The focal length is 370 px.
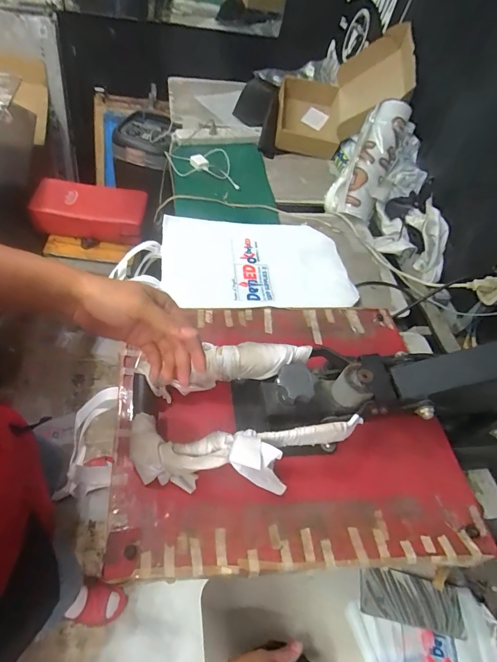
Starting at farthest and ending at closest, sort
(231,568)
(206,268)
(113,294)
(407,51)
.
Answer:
(407,51) > (206,268) > (231,568) > (113,294)

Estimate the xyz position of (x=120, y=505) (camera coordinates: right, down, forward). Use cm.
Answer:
(-15.9, 21.6, 42.1)

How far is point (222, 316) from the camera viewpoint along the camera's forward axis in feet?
2.051

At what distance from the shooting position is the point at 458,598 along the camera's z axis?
57.4cm

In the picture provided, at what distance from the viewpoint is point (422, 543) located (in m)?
0.459

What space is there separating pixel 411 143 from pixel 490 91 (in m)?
0.365

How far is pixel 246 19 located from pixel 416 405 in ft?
7.586

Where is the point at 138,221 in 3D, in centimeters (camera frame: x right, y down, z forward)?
(-41.1, -38.9, 132.4)

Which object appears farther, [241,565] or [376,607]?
[376,607]

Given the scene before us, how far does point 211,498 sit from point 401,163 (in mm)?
1104

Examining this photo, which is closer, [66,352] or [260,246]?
[260,246]

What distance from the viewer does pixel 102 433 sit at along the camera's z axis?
52.64 inches

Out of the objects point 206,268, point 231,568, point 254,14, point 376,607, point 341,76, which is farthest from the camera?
point 254,14

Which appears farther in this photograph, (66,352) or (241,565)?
(66,352)

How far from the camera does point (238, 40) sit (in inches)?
67.95

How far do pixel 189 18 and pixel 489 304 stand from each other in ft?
7.252

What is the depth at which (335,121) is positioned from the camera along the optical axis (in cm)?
148.3

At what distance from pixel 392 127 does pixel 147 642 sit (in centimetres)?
166.3

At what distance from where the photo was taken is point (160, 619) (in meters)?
1.076

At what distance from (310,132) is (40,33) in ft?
3.774

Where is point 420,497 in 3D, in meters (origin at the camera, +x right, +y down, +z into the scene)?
(0.216, 0.219, 0.499)

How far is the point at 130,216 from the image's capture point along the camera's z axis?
4.330 feet

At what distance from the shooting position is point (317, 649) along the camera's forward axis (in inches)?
19.91
